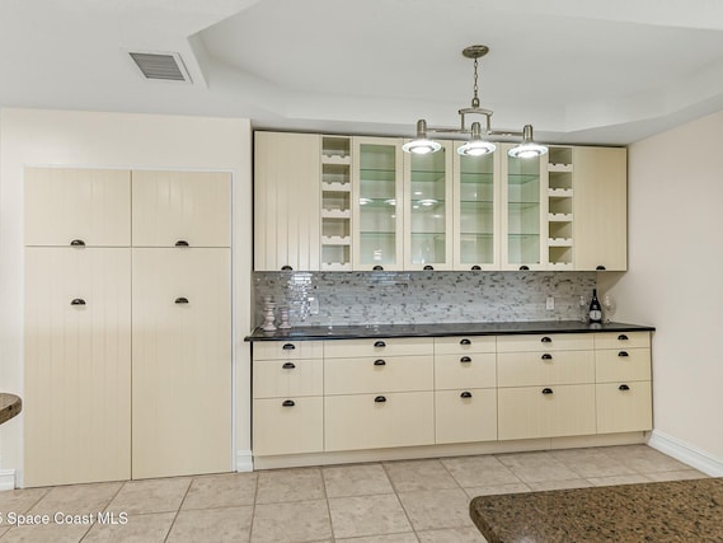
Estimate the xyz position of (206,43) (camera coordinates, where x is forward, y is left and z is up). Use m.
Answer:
(2.57, 0.87, 1.28)

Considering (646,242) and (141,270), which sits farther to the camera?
(646,242)

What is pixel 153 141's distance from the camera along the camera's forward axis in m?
3.22

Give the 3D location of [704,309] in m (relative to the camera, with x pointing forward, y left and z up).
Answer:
(3.25, -2.45, -0.27)

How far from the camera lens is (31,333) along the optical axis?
10.1 feet

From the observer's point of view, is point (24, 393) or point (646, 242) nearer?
point (24, 393)

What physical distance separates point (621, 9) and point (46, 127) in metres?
3.44

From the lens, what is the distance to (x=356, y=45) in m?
2.61

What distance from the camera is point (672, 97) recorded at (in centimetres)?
318

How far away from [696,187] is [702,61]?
2.96 feet

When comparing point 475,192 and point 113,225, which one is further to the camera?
point 475,192

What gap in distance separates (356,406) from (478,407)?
3.12 feet

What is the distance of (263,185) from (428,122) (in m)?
1.35

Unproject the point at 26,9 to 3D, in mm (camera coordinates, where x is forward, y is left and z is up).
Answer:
(1942, 1426, 1113)

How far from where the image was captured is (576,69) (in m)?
2.94

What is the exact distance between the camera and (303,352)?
333 centimetres

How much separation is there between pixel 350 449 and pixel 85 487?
1.80 metres

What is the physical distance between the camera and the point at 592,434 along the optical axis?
3.67 metres

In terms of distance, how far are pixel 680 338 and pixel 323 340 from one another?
2708mm

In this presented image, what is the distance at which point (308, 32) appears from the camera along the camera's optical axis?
2461 millimetres

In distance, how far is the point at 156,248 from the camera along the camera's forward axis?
3.21 meters
